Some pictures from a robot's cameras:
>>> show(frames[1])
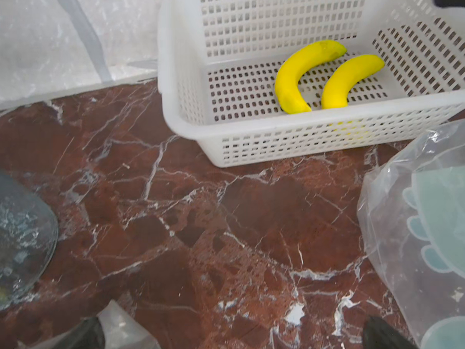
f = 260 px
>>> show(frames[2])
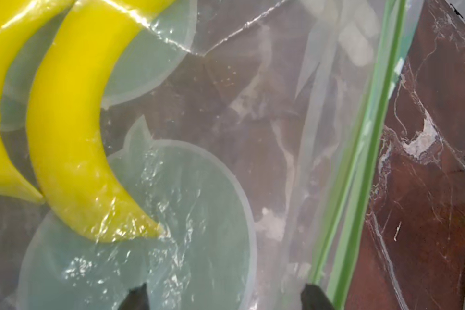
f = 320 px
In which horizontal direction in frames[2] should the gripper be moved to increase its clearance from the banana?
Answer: right
